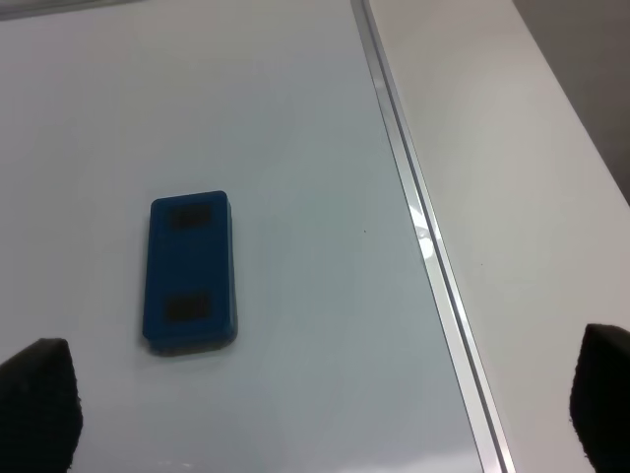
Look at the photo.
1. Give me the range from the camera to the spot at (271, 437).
approx. 347 millimeters
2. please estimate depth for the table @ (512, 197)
approx. 450 millimeters
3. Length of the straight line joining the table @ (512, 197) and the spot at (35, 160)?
approx. 377 millimeters
